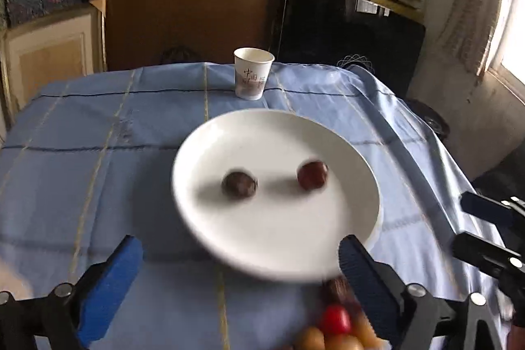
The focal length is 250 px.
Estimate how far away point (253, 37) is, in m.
1.150
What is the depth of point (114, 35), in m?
0.975
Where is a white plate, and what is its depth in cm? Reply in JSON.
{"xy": [285, 233], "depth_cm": 26.7}
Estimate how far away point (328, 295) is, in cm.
21.1
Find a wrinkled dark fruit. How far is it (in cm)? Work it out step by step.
Pixel: (240, 185)
Edges: (224, 177), (254, 192)
Span in pixels = sqrt((254 - 224)^2 + (192 - 177)^2) = 34 px
Actual span: about 3.8 cm
Depth = focal length * actual span / span in pixels = 250 * 3.8 / 34 = 27.9 cm
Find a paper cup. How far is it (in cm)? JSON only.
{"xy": [253, 71], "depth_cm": 40.9}
